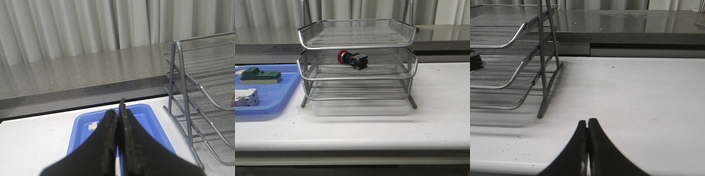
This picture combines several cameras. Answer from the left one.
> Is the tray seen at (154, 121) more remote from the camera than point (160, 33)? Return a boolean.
False
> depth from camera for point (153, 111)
Around 65.2 centimetres
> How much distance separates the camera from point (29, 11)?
Around 111.8 centimetres
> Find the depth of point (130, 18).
Around 110.4 centimetres
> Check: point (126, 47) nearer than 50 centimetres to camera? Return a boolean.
False
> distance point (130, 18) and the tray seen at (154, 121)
Around 76.8 centimetres
